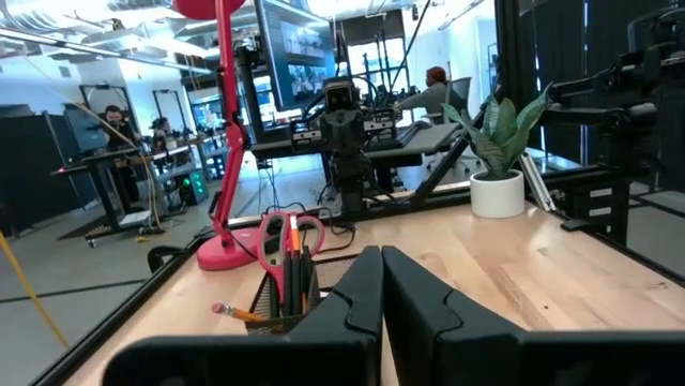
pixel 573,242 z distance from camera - 51.1 centimetres
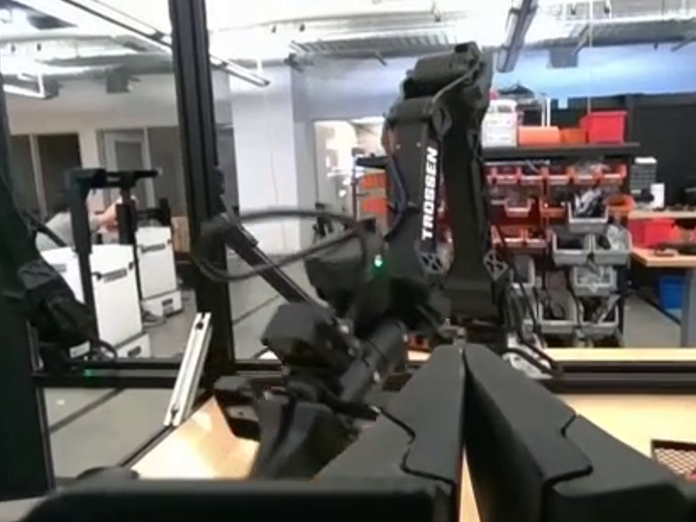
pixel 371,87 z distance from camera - 474.7 centimetres
